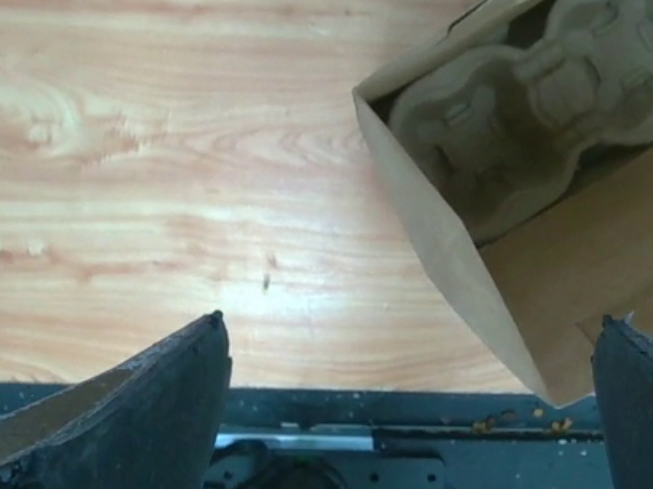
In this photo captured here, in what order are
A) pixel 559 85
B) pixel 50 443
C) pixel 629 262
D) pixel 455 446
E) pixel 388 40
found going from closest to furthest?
pixel 50 443 → pixel 629 262 → pixel 559 85 → pixel 388 40 → pixel 455 446

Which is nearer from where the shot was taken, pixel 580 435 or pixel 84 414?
pixel 84 414

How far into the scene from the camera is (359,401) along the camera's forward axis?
1.611 feet

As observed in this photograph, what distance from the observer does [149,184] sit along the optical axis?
1.542 ft

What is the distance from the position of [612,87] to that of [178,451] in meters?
0.369

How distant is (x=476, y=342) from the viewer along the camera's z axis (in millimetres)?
470

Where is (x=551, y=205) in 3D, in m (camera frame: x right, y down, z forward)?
(0.137, -0.024, 0.408)

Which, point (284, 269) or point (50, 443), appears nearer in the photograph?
point (50, 443)

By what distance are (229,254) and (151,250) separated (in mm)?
52

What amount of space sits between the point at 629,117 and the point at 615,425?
324 millimetres

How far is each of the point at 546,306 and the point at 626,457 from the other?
0.532ft

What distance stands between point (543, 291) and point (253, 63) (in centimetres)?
25.2

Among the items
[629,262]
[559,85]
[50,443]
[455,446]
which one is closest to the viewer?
[50,443]

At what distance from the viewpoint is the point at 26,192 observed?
1.565ft

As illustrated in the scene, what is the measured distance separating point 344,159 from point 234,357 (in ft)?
0.508

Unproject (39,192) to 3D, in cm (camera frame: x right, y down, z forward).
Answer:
(-18.4, -3.4, 47.6)

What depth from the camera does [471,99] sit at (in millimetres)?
415

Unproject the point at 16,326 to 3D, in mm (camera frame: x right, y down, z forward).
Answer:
(-205, 56, 492)

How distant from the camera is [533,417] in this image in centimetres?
48.7

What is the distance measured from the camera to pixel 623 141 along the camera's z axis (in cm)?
40.1

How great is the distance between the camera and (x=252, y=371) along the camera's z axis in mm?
485

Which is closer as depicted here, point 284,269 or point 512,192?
point 512,192

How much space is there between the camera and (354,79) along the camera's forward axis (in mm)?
449
